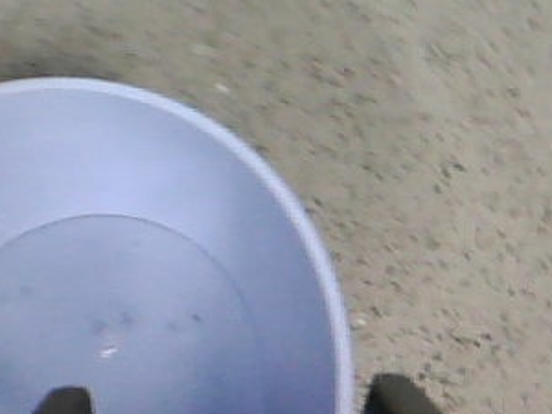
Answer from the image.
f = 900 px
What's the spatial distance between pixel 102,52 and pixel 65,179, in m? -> Just about 0.061 m.
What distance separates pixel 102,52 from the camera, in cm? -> Estimated at 30.6 cm.
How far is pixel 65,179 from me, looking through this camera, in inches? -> I'd say 10.4 in.
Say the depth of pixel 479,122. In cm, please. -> Depth: 29.3 cm.
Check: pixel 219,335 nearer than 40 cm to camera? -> yes
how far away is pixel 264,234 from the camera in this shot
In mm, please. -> I'd say 232 mm.
